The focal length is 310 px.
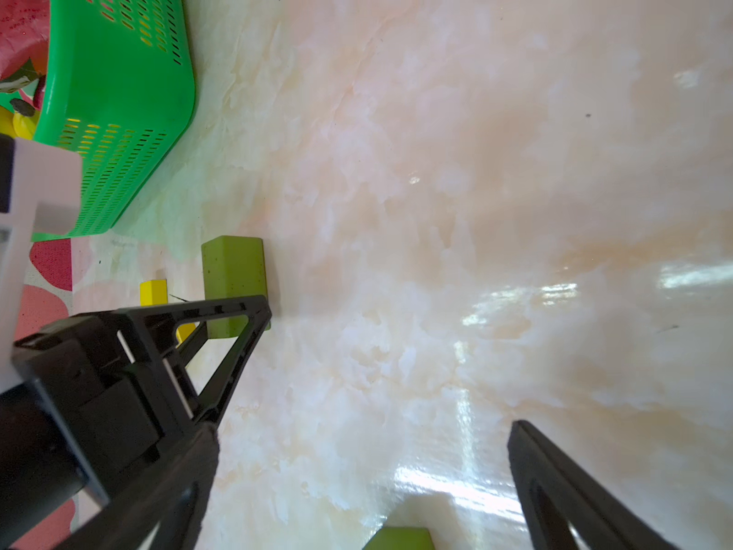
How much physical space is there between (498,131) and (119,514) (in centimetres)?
16.0

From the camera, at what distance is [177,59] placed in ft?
0.824

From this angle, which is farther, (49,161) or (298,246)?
(298,246)

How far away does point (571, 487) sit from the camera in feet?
0.235

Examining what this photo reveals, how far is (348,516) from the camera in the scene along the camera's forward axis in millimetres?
176

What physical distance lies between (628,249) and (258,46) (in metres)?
0.254

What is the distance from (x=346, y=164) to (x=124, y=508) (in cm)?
15.7

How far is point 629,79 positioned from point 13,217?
219 mm

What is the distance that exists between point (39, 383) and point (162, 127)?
0.236 m

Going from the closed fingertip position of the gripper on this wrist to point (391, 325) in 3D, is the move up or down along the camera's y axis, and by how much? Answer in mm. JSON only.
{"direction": "up", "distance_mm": 25}

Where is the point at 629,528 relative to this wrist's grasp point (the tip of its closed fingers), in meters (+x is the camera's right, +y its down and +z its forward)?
(0.052, -0.003, -0.035)

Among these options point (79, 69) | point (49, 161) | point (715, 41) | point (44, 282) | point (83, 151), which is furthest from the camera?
point (44, 282)

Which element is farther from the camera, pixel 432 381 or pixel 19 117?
pixel 19 117

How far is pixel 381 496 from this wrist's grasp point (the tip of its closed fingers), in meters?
0.089

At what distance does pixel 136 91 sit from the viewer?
22.8 centimetres

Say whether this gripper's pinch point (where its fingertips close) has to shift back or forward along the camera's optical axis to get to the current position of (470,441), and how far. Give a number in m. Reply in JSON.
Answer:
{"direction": "forward", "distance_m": 0.040}

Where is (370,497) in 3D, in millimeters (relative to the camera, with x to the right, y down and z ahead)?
(2, 110, 167)

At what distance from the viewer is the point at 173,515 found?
8.1 cm

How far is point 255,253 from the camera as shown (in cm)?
21.1

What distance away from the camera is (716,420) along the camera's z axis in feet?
0.313

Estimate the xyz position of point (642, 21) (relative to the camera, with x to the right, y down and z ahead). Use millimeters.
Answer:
(92, -79, 103)

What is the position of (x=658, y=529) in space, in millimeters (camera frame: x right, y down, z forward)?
(93, 76, 103)

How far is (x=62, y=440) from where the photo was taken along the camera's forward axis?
10.7 centimetres

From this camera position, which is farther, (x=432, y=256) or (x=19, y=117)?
(x=19, y=117)

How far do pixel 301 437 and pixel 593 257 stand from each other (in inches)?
7.09

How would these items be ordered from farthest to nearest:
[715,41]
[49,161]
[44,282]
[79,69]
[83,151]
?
1. [44,282]
2. [83,151]
3. [79,69]
4. [49,161]
5. [715,41]

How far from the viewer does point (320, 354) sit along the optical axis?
18.7 centimetres
